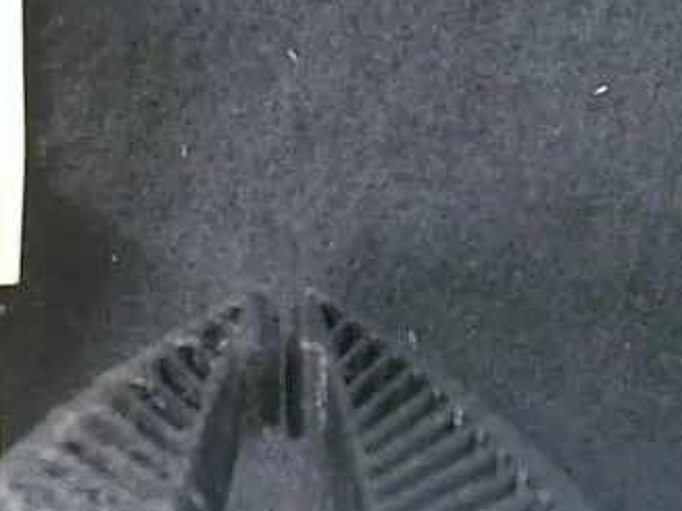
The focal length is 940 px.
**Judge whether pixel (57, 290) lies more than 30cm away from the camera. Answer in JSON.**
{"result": false}

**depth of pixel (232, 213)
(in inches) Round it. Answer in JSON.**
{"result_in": 6}

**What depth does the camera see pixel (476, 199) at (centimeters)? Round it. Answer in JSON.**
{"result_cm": 15}

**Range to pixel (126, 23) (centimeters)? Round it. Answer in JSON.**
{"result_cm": 15}

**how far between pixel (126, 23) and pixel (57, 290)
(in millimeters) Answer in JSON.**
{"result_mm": 44}

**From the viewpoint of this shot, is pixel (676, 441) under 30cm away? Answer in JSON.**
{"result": true}

